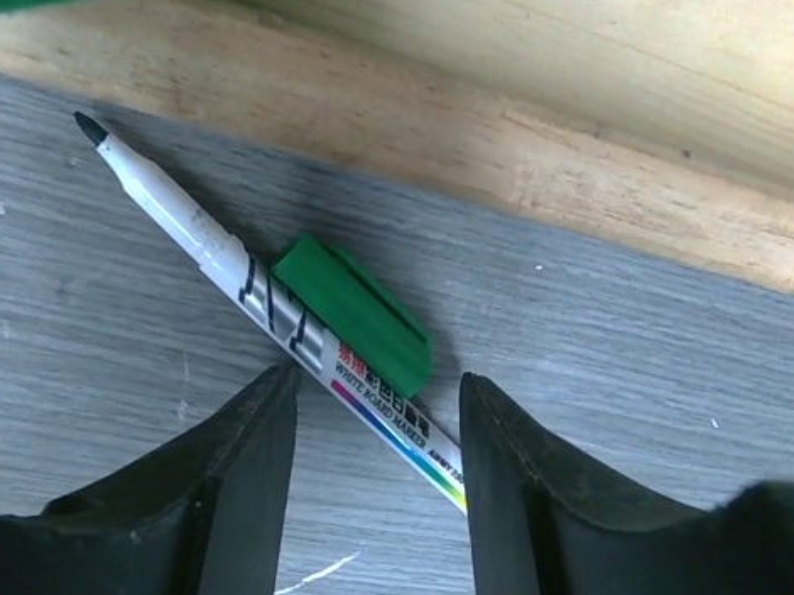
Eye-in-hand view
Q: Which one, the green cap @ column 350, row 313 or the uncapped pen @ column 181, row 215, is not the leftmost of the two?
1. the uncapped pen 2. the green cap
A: 2
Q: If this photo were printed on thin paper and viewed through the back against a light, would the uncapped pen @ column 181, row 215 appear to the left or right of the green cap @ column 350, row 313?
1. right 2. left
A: 1
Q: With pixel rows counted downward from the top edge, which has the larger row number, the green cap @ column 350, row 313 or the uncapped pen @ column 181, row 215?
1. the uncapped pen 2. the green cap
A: 2
